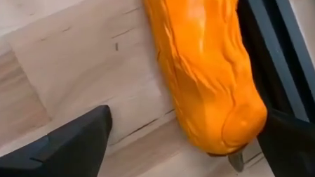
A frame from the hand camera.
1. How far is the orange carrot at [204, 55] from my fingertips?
3 centimeters.
